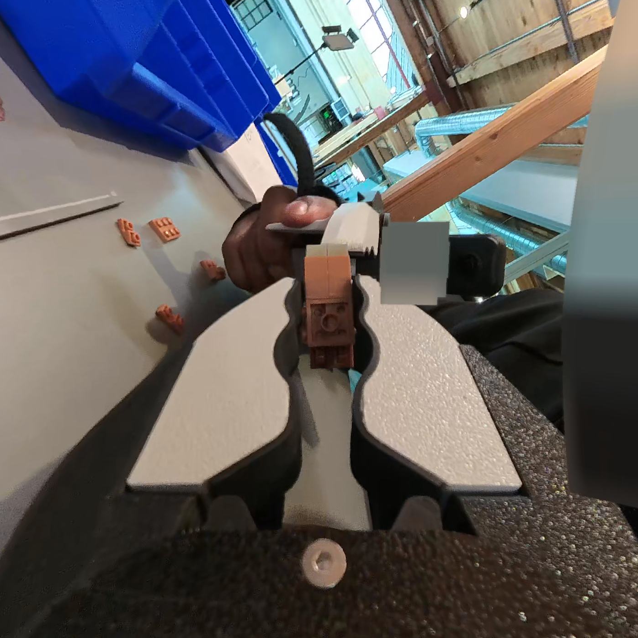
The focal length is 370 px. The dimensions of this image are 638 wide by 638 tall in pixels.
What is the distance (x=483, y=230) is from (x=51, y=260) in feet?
17.518

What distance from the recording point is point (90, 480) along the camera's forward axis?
64mm

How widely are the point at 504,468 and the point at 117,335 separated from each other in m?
0.162

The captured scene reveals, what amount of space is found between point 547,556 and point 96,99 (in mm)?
310

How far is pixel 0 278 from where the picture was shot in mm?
133

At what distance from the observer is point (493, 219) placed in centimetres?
487.4

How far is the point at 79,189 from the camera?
0.634ft

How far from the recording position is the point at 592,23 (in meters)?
2.657

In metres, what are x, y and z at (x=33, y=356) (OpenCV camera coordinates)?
(-0.097, 0.013, 0.129)

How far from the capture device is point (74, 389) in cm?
13.6

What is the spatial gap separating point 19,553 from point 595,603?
0.264 feet

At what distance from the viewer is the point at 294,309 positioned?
12.2 centimetres

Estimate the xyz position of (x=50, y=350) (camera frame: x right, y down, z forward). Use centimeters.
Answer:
(-9.6, 1.1, 13.5)

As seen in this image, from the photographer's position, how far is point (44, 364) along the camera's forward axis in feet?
0.429

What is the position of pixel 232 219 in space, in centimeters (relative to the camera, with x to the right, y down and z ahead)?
(-9.4, -11.1, 40.8)

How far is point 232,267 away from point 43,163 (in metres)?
0.113

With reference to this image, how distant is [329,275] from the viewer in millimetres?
131

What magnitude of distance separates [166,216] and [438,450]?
264 mm
